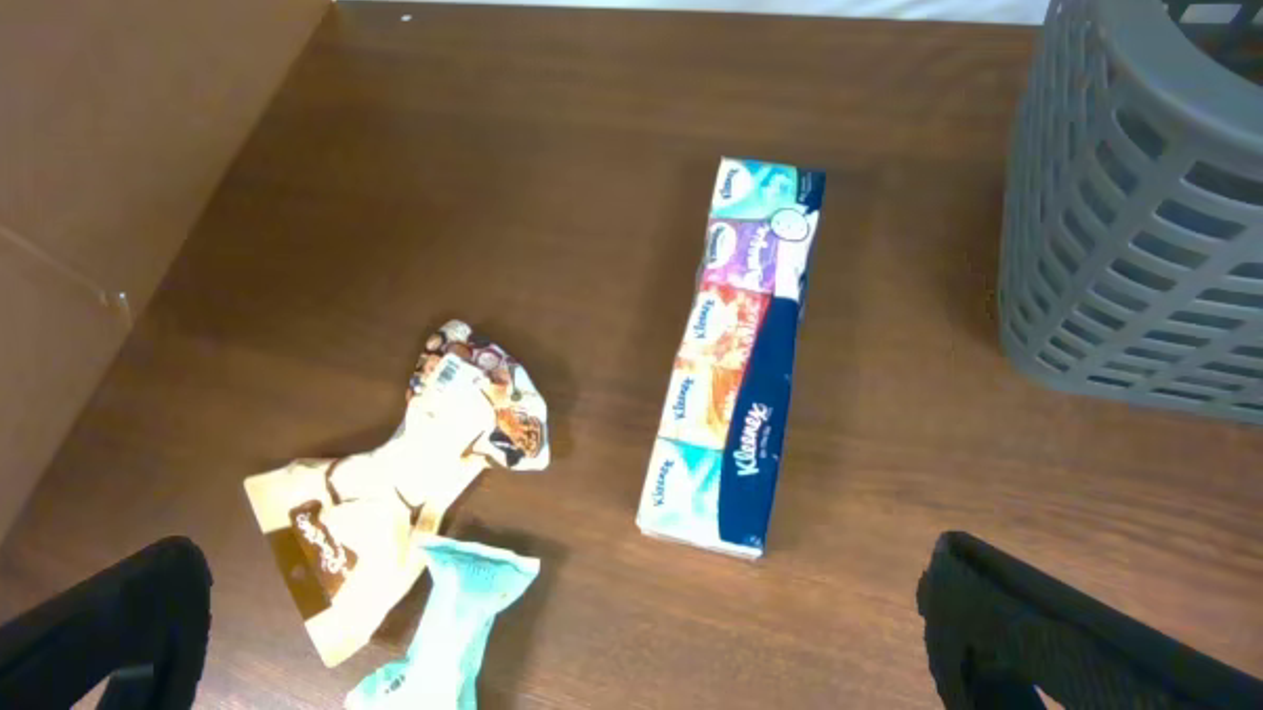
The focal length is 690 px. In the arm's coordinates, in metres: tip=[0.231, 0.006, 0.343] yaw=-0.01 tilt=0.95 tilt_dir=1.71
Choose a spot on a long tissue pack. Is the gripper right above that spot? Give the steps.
Long tissue pack: at (705, 509)
Going straight down, the gripper lands at: (703, 659)
Offset right in the picture ≈ 0.008 m
Offset up in the picture ≈ 0.077 m
Picture right, in the arm's axes = (cos(yaw), sin(yaw)) = (cos(-0.01), sin(-0.01)) = (1.000, -0.010)
Picture up, in the arm's axes = (-sin(yaw), cos(yaw)) = (0.010, 1.000)
Move = offset right × picture right + offset up × picture up = 0.008 × (1.000, -0.010) + 0.077 × (0.010, 1.000) = (0.009, 0.077) m
Target = tip + move = (0.231, 0.006) + (0.009, 0.077) = (0.240, 0.083) m
Length of the move = √(0.009² + 0.077²) = 0.078 m
Lined up (within 0.02 m)? 0.078 ≥ 0.02, so no
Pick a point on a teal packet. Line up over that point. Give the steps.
Teal packet: at (486, 574)
Going straight down, the gripper lands at: (703, 659)
Offset right in the picture ≈ -0.131 m
Offset up in the picture ≈ 0.048 m
Picture right, in the arm's axes = (cos(yaw), sin(yaw)) = (cos(-0.01), sin(-0.01)) = (1.000, -0.010)
Picture up, in the arm's axes = (-sin(yaw), cos(yaw)) = (0.010, 1.000)
Move = offset right × picture right + offset up × picture up = -0.131 × (1.000, -0.010) + 0.048 × (0.010, 1.000) = (-0.131, 0.049) m
Target = tip + move = (0.231, 0.006) + (-0.131, 0.049) = (0.100, 0.055) m
Length of the move = √((-0.131)² + 0.049²) = 0.140 m
Lined up to begin with (within 0.02 m)? 0.140 ≥ 0.02, so no
